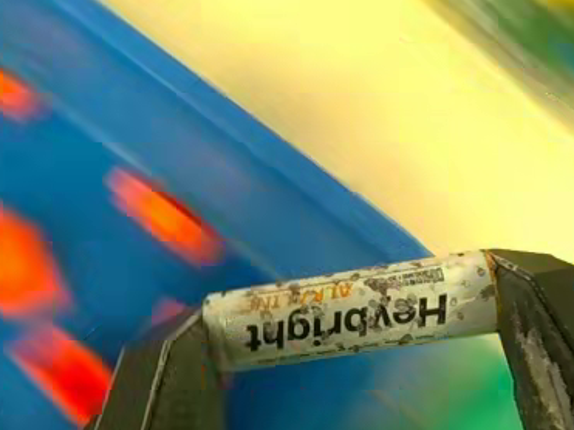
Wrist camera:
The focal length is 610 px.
- real length of the battery @ (426, 300) (mm)?
= 45
- Ignore everything else; how wide is the battery @ (426, 300) (mm)?
= 13
